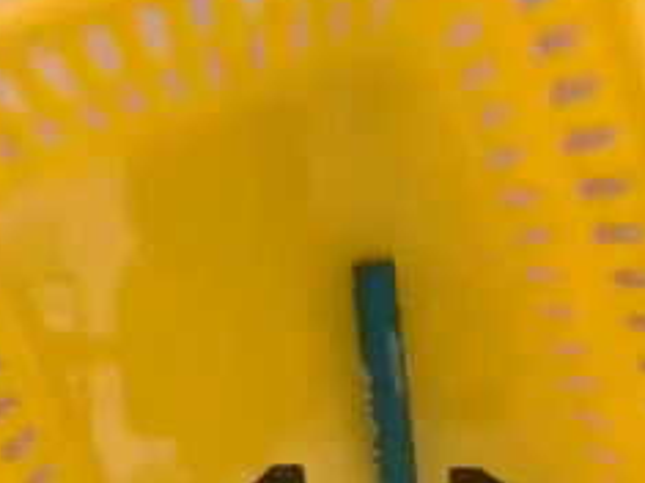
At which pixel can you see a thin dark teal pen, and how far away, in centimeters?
(388, 467), 15.7 centimeters

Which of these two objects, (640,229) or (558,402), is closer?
(640,229)

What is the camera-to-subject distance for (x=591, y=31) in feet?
0.395

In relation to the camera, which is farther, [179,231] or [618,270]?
[179,231]

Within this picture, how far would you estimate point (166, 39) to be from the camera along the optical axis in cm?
12.2

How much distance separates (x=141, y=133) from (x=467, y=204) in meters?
0.058

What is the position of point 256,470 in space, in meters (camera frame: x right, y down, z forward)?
(-0.012, 0.042, 0.161)

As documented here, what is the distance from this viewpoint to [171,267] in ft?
0.518

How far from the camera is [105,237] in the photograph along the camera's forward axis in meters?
0.156

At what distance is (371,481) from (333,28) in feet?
0.263

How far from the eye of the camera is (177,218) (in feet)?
0.517

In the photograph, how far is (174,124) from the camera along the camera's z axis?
0.156 meters

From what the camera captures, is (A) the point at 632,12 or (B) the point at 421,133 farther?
(B) the point at 421,133

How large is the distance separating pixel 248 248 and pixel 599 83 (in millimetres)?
66

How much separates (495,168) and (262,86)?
0.042 m

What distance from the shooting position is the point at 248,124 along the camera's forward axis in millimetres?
158

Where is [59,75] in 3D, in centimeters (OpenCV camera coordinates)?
(-3.4, -2.1, 11.9)

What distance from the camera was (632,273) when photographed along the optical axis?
131mm
